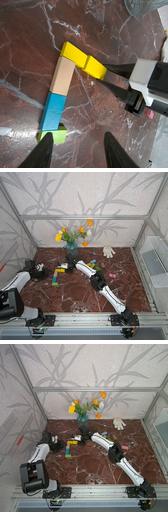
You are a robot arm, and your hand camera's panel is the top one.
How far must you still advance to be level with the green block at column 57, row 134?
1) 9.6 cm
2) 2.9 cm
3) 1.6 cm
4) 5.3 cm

4)

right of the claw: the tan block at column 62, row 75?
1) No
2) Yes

1)

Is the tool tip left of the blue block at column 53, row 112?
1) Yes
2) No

2)

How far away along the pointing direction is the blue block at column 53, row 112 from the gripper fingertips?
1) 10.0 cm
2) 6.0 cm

2)

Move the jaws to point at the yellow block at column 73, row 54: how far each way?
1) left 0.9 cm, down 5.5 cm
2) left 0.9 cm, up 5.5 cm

2)

